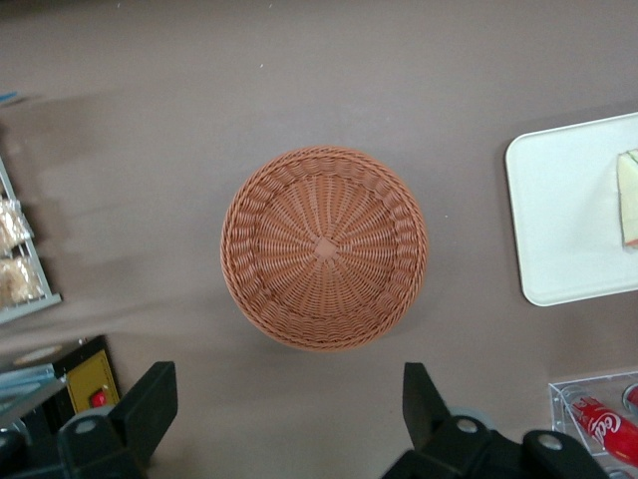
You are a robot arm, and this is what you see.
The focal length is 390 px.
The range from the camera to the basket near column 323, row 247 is 58 cm.
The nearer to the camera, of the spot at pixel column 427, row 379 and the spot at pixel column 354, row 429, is the spot at pixel column 427, row 379.
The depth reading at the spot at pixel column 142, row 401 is 12 cm.
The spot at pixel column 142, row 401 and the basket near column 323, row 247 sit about 47 cm from each other.
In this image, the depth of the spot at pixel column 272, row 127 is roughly 58 cm.
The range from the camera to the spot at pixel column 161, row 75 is 57 cm.
